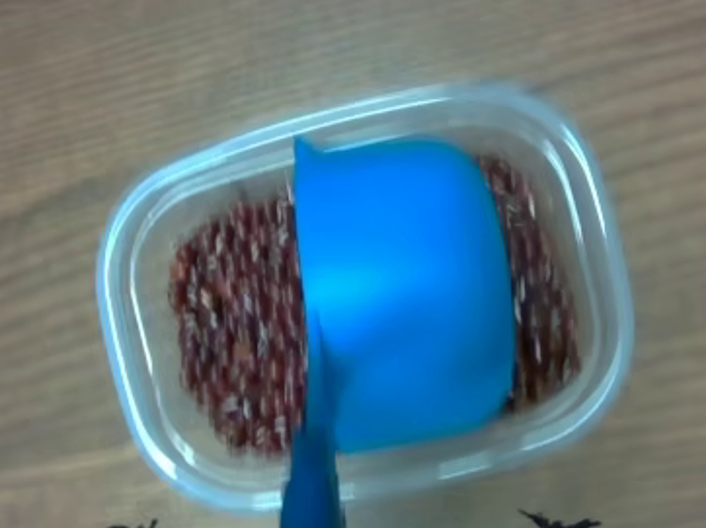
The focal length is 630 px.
### Someone sharing the camera's viewpoint is told to glance toward the bowl seen at (486, 117). With 12 o'clock straight ahead, should they glance nearer 9 o'clock or 3 o'clock?
3 o'clock

### Which side of centre, right or left, is the only one the part of the bowl seen at (486, 117) is present in?
right

